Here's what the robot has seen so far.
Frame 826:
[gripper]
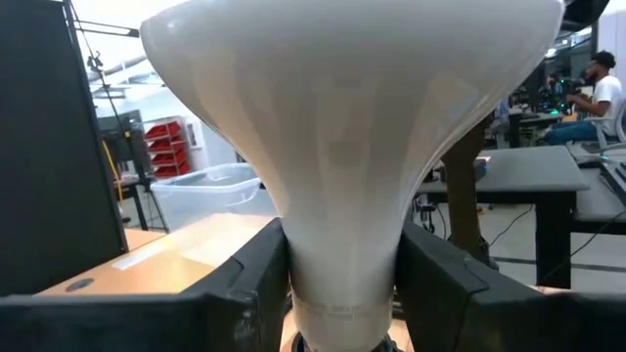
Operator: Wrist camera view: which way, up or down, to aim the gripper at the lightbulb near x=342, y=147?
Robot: Up
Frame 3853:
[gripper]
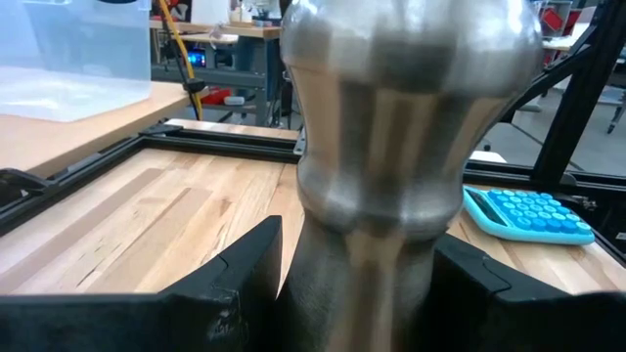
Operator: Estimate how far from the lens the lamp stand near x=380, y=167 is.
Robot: 2.5 in
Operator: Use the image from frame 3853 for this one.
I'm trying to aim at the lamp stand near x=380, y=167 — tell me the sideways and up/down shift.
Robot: 0.1 in to the right, 1.4 in up
